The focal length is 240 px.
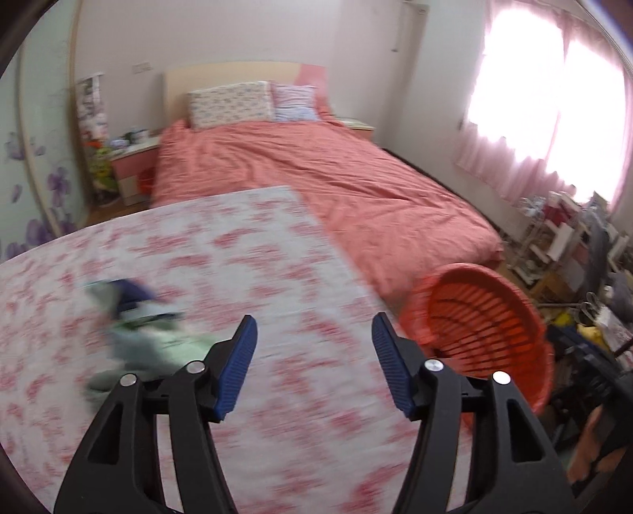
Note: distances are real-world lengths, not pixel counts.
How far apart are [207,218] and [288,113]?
1.853 m

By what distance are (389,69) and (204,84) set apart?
6.821 feet

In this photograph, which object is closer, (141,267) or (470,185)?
(141,267)

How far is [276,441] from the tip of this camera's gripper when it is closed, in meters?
0.114

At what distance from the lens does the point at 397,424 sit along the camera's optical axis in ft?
0.551

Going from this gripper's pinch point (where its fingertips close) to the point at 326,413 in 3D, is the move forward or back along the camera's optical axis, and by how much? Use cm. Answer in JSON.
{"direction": "forward", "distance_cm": 4.3}

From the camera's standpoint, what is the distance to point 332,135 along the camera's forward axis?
1633mm

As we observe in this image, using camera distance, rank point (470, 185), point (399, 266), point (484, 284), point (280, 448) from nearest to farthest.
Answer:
point (280, 448) < point (484, 284) < point (399, 266) < point (470, 185)

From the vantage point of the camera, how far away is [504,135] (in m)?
1.534

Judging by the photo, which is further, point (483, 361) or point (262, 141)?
point (262, 141)

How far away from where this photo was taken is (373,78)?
7.126ft

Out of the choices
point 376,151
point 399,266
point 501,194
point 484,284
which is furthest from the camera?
point 501,194

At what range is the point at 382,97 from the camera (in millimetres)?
2404

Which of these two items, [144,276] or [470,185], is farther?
[470,185]

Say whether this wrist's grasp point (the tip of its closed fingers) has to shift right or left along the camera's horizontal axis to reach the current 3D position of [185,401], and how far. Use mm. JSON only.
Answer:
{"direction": "left", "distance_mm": 37}

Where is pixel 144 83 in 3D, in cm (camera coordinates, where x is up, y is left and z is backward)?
(141.5, 138.3, -121.1)

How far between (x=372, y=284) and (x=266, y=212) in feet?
1.223

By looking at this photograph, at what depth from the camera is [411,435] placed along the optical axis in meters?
0.159

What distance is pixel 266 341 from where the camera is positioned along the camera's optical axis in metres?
0.216

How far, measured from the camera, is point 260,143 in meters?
1.370

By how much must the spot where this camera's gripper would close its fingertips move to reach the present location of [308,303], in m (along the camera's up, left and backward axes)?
(-0.012, 0.006, -0.125)

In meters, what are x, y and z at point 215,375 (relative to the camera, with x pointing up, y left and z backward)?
(-0.038, 0.033, -0.069)

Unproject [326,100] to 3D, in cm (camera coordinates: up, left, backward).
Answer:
(154.0, -11.2, -202.0)

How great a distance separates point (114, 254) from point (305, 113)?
203.2 centimetres

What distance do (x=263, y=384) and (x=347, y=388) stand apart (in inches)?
2.87

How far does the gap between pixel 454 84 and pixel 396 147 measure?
118.0cm

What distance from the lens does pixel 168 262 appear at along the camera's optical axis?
26.7 cm
